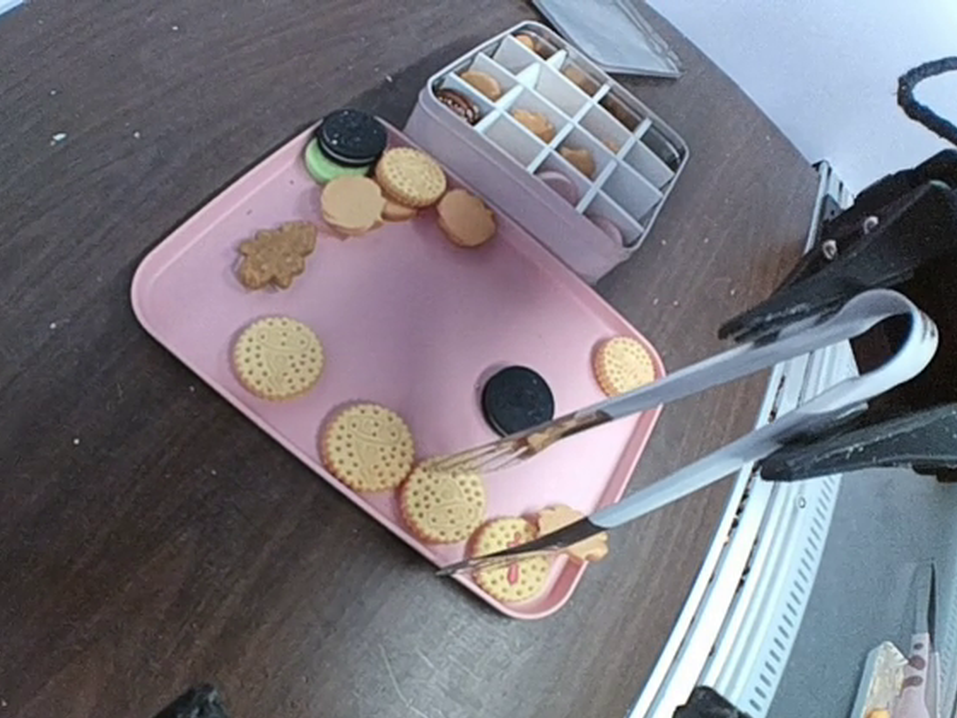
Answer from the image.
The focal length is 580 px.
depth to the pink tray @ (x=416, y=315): 342 millimetres
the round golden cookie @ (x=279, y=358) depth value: 294 millimetres
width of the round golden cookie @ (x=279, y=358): 48 millimetres
